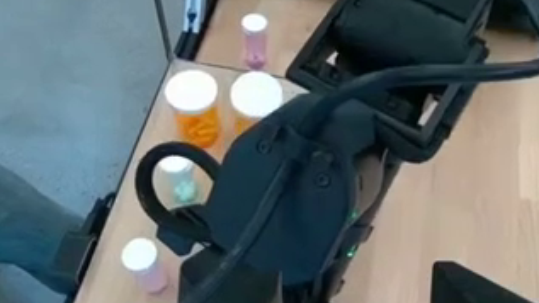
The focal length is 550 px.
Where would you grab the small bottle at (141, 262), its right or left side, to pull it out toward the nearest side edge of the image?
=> Left.
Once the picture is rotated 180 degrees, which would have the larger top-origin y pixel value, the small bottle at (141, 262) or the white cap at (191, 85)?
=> The white cap.
